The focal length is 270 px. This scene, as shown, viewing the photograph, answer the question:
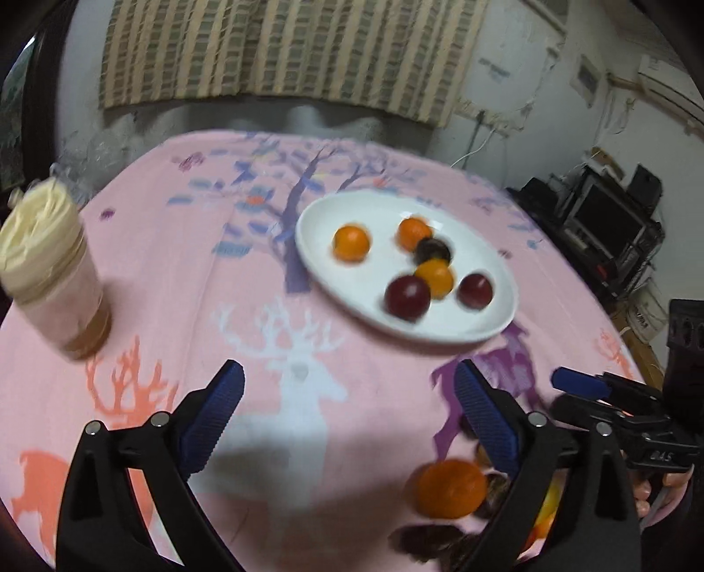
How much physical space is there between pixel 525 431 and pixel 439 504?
3.70 inches

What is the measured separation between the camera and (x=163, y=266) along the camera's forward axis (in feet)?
0.711

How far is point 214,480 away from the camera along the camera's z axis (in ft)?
0.379

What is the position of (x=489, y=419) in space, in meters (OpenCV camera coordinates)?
(0.049, 0.045, 0.077)

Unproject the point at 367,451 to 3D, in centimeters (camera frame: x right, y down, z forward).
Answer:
(1.2, 10.6, 15.4)

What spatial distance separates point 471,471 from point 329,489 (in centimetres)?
8.6

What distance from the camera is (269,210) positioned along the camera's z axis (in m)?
0.324

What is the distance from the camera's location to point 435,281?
24.8 cm

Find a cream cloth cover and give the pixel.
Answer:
[48, 263]

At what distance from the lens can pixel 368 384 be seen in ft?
0.626

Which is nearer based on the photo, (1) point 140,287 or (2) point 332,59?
(1) point 140,287

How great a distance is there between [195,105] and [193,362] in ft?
3.466

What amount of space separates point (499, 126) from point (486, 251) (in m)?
1.107

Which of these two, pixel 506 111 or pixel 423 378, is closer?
pixel 423 378

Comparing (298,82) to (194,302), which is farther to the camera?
(298,82)

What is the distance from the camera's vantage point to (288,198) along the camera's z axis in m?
0.356

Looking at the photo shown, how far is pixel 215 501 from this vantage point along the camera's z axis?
106 mm

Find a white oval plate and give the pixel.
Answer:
(440,334)

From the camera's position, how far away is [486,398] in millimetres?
82
